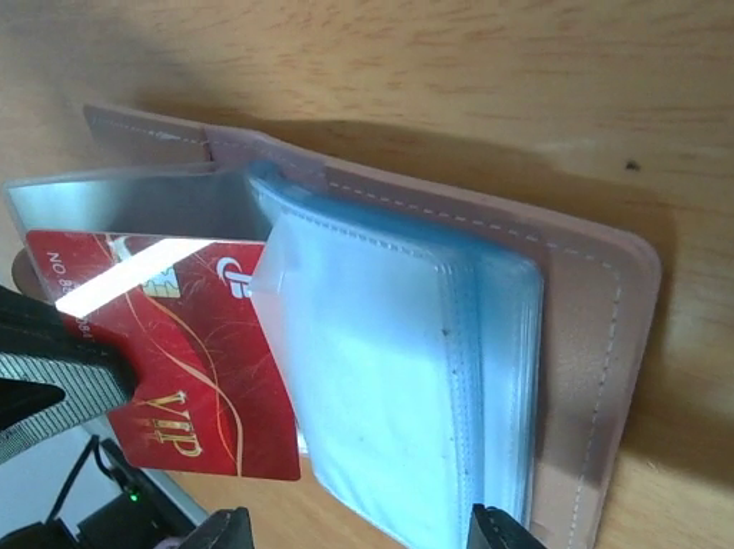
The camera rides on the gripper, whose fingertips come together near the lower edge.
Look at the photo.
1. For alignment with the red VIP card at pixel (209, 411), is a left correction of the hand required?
Yes.
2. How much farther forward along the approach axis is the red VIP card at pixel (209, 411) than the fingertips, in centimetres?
5.1
